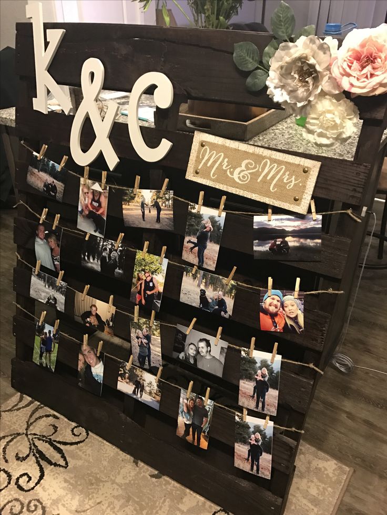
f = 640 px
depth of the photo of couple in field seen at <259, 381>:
1.5 m
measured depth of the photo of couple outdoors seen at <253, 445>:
1.6 m
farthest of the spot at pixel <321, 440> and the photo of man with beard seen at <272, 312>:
the spot at pixel <321, 440>
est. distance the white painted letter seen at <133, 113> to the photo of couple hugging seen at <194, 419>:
0.8 m
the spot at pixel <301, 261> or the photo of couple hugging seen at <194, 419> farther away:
the photo of couple hugging seen at <194, 419>
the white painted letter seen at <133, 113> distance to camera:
1.5 m
